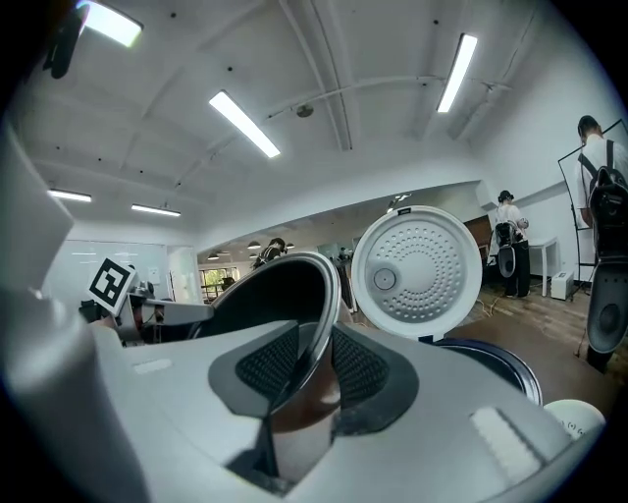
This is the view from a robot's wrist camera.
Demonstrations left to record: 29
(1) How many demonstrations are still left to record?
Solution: There are 29 demonstrations left to record.
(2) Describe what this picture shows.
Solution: A gripper holds a dark-lined metal pot in a white-walled room, with an open round white lid dotted with bumps behind it and people wearing backpacks on the right.
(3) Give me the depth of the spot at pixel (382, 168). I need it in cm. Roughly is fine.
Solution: 259 cm
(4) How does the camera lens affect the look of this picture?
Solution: The view is strongly curved, with dark corners, like a wide fisheye shot.
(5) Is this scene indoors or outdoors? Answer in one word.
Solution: Indoors
